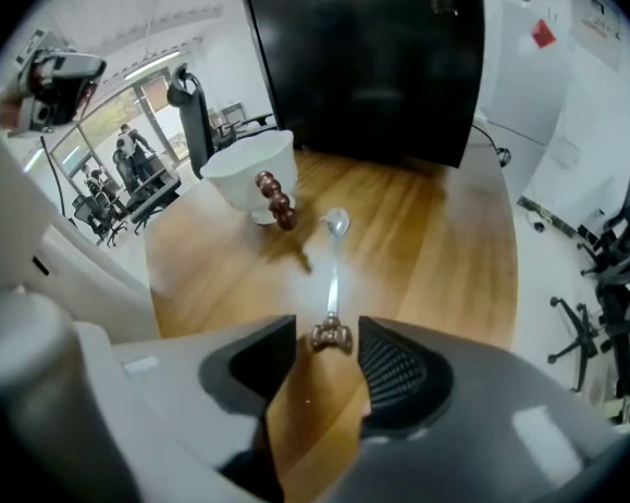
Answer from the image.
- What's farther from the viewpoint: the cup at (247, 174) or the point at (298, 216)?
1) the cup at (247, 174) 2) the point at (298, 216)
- 2
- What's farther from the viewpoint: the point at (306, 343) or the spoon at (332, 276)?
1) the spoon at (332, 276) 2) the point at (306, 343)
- 1
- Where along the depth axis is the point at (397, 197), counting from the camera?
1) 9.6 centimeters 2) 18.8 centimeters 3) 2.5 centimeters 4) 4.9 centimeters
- 2
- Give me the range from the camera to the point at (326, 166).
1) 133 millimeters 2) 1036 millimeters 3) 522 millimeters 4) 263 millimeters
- 4
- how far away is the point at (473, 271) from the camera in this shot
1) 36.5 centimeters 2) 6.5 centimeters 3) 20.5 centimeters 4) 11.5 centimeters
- 4
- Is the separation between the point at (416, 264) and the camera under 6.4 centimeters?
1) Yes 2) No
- 2
